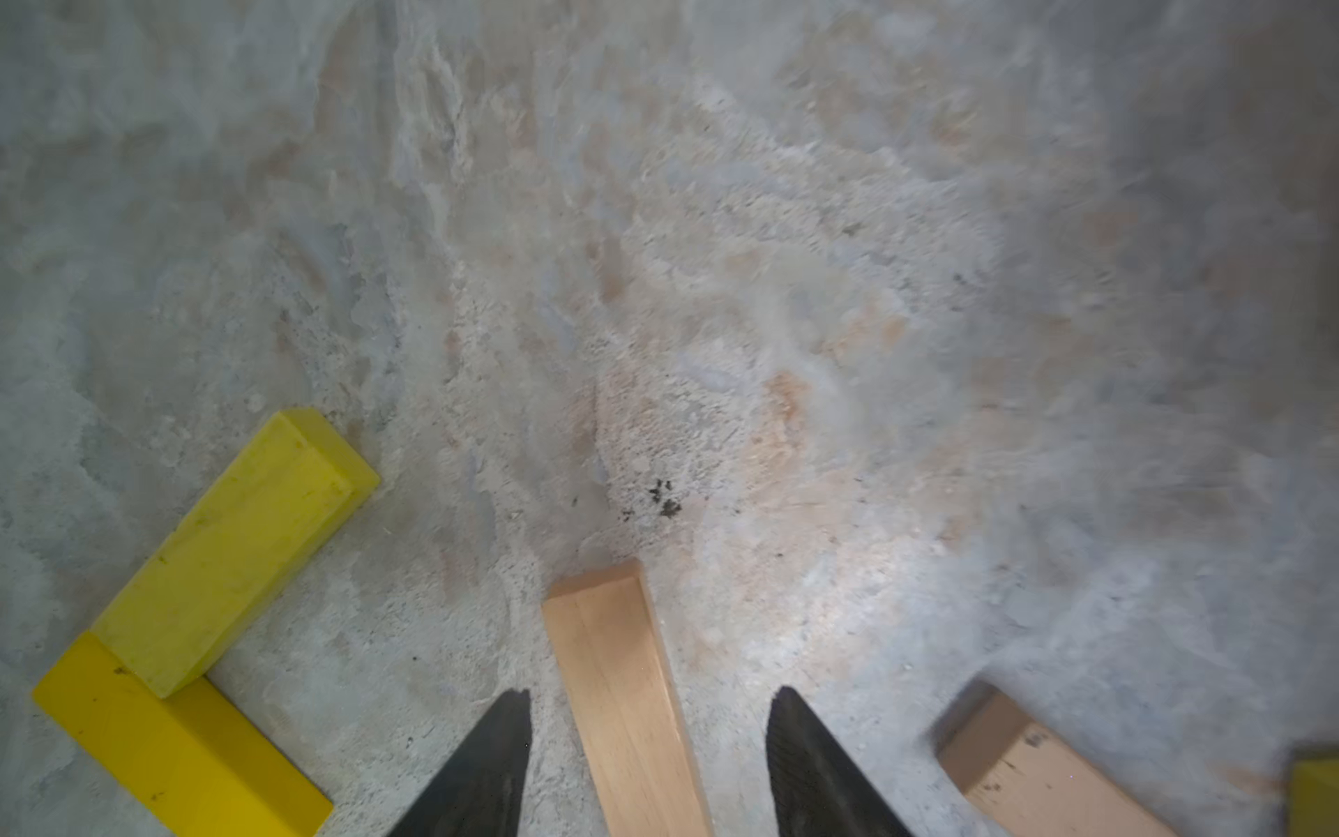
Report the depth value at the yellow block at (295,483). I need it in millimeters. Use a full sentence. In this image, the depth of the yellow block at (295,483) is roughly 124 millimeters.
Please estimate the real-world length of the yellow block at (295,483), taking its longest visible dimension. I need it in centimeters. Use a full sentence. The true length of the yellow block at (295,483), not its pixel size, is 8.8 centimeters.
